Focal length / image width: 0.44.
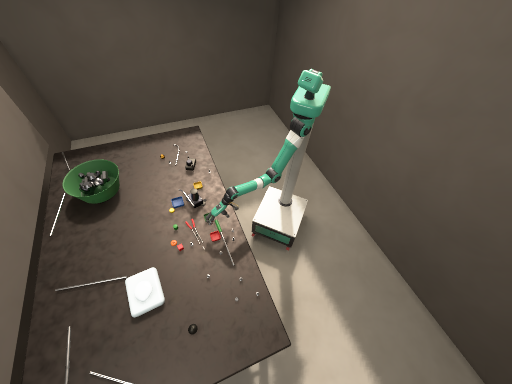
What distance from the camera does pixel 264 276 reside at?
234.9cm

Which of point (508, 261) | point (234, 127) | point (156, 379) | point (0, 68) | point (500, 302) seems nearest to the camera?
point (156, 379)

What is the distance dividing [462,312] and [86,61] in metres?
4.544

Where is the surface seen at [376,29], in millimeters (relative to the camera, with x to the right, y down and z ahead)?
(996, -1343, 1944)

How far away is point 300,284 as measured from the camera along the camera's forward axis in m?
2.321

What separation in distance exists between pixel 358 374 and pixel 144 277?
1846 mm

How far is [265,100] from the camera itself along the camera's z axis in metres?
4.165

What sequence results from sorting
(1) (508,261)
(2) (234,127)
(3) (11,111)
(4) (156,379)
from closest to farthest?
(4) (156,379) < (1) (508,261) < (3) (11,111) < (2) (234,127)

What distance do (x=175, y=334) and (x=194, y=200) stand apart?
92.9 cm

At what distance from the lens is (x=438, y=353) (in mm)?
2026

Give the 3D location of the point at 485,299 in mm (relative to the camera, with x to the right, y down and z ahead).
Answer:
(1686, 790, 1728)

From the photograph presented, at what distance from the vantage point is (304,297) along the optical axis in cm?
224.8

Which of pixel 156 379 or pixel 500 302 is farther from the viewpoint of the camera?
pixel 500 302

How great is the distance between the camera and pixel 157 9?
8.760 feet

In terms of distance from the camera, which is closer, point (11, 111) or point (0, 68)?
point (11, 111)

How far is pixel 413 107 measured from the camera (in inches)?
72.27

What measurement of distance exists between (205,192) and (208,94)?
2240 mm

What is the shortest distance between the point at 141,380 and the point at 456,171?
2379 mm

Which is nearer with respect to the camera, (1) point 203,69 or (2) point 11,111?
(2) point 11,111

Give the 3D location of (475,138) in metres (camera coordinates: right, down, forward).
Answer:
(1.416, -0.345, 1.518)

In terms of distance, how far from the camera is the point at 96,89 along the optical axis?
302.8 centimetres

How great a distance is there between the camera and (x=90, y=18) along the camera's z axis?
2512 mm

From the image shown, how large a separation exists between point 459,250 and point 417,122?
1037mm
